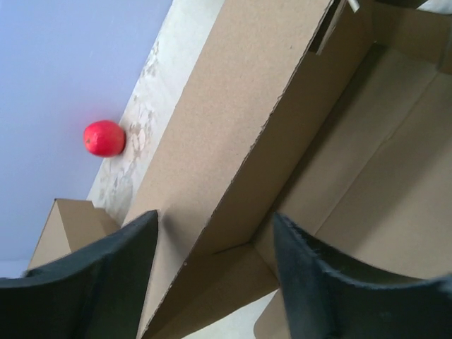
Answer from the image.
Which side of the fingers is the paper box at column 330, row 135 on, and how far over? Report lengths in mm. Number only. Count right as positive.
112
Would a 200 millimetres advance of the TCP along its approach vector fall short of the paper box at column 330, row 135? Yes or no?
No
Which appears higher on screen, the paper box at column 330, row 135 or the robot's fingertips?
The paper box at column 330, row 135
